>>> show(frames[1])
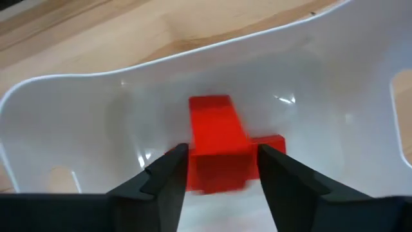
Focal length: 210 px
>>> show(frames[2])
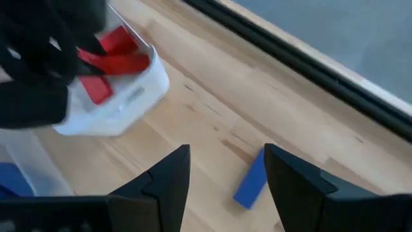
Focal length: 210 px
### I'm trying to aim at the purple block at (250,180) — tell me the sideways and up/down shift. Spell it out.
one inch right / four inches down

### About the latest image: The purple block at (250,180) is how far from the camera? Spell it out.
ten inches

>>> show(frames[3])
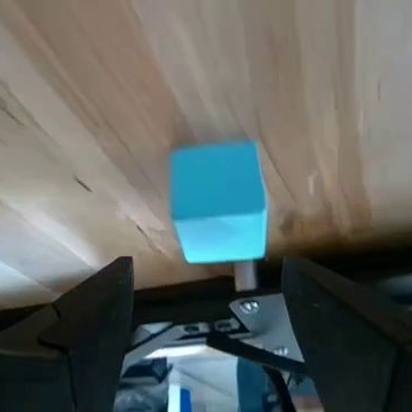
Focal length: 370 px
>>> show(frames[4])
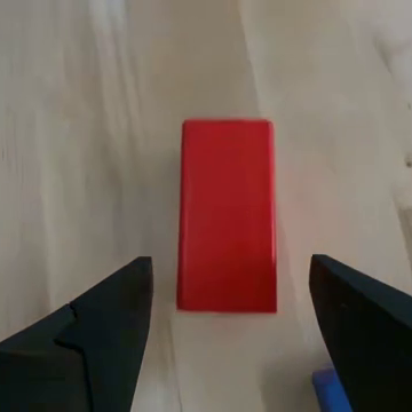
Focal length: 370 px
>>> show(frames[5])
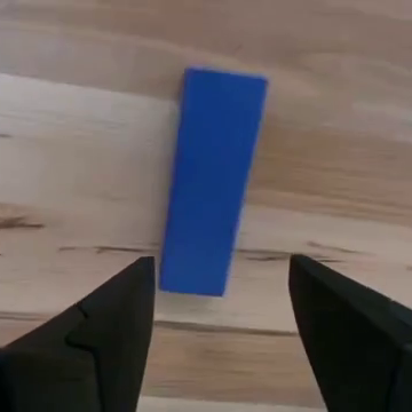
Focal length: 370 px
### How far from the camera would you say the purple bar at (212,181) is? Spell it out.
five inches

